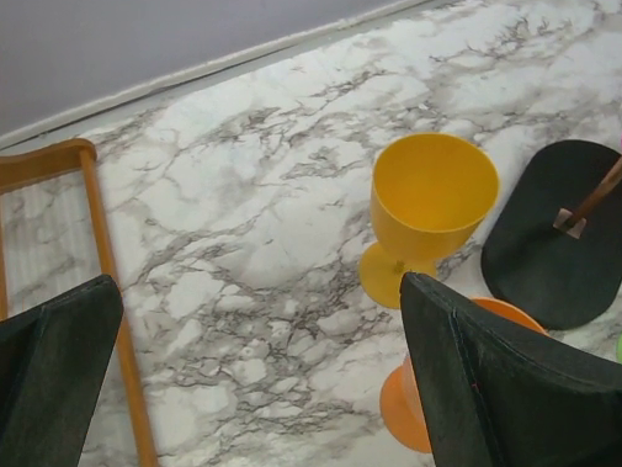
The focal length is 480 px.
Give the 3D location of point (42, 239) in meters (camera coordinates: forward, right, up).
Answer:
(0.495, -0.285, -0.007)

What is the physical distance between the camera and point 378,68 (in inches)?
23.84

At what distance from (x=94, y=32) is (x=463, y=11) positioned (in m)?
0.473

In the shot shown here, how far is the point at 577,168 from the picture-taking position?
1.685ft

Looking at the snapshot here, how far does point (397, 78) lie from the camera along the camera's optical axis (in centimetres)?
59.7

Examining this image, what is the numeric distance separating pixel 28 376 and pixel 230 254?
398 millimetres

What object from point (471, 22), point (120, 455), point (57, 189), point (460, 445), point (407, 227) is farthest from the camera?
point (471, 22)

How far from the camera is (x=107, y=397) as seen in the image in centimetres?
42.3

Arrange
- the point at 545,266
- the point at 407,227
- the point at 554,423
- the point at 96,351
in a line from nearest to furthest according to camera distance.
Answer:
1. the point at 554,423
2. the point at 96,351
3. the point at 407,227
4. the point at 545,266

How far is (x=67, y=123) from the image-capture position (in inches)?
22.79

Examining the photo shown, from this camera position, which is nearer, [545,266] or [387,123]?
[545,266]

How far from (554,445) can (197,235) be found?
0.456 metres

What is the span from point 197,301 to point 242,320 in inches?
1.91

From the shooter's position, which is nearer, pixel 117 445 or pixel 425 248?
pixel 425 248

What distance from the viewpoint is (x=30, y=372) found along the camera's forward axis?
3.64 inches

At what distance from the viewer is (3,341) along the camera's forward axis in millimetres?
87

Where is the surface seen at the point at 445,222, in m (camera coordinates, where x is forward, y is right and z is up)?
(0.395, 0.107, 0.009)

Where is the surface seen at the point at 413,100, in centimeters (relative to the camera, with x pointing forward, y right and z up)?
(58.1, 12.2, 15.9)

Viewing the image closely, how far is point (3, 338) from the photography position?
8.9cm

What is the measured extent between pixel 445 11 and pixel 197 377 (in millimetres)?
559

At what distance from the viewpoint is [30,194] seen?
52.0 cm

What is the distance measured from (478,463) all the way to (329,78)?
555mm

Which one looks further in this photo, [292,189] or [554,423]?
[292,189]
